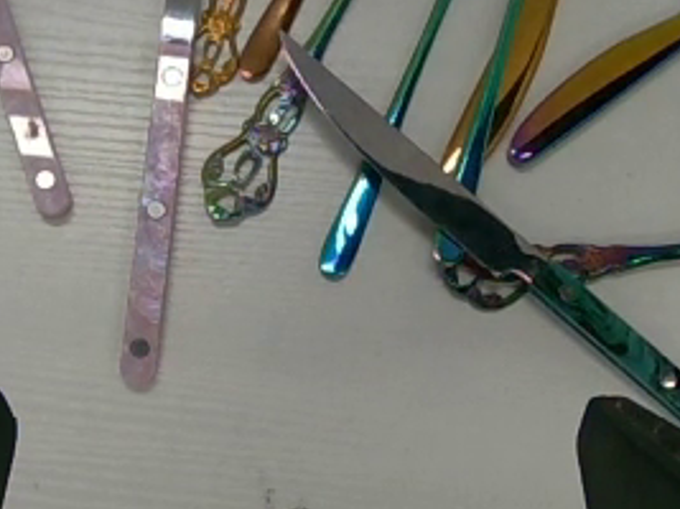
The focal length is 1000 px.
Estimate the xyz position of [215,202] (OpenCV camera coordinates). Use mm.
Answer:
(-42, -17, 339)

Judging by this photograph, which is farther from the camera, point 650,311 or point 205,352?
point 650,311

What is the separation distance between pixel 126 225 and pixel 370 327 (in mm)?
89

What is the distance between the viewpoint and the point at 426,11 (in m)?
0.363

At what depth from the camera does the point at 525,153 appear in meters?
0.354

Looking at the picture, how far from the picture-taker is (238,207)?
0.340 metres

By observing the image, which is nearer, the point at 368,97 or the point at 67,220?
the point at 67,220

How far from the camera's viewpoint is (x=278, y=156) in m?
0.346

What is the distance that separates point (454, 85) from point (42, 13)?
0.479 ft

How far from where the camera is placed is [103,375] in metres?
0.325

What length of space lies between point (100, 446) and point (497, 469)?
133 mm

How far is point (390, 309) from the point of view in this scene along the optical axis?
0.342 m

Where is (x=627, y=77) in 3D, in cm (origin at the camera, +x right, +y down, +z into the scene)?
(10.4, -6.4, 36.5)

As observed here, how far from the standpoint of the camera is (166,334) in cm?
33.1

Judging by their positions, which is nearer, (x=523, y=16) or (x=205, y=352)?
(x=205, y=352)

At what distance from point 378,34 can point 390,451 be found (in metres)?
0.147

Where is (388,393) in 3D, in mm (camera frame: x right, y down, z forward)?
(16, 47, 336)

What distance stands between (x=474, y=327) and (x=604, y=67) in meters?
0.106

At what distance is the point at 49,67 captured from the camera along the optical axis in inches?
13.45

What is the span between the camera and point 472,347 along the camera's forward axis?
34.3cm

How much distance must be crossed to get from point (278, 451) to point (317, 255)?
67 mm
